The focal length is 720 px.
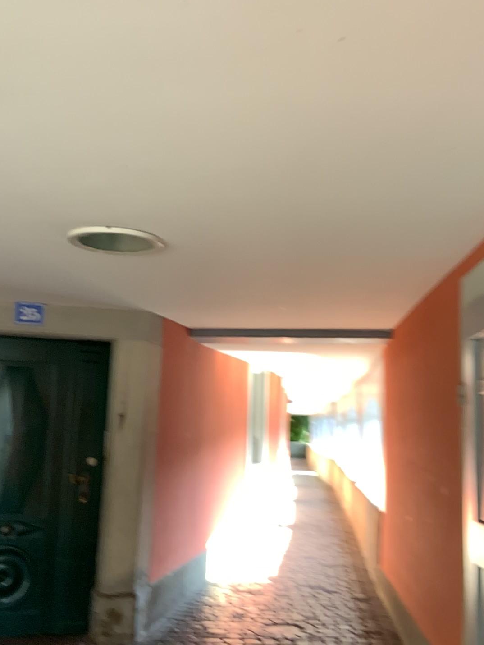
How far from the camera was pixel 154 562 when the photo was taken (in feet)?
16.2

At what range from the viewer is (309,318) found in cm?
470

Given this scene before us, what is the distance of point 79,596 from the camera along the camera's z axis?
450 centimetres

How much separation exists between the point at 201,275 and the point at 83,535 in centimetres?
204

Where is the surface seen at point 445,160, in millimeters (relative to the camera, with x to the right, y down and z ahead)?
(560, -447, 2006)

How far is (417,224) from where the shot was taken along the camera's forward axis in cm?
260

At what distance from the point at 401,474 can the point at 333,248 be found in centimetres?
181

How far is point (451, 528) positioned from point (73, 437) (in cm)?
243

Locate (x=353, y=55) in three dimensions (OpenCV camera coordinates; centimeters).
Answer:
(23, -54, 148)

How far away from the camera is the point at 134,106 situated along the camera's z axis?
1751mm

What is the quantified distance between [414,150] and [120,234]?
4.32 feet

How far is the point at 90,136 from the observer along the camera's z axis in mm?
1936

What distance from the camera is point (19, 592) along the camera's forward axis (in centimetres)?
438

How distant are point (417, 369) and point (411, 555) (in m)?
1.06

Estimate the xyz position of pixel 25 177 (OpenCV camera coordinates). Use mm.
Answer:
(-662, -445, 2243)

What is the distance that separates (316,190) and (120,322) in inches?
104

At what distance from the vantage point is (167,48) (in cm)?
148

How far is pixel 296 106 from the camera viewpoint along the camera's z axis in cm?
171
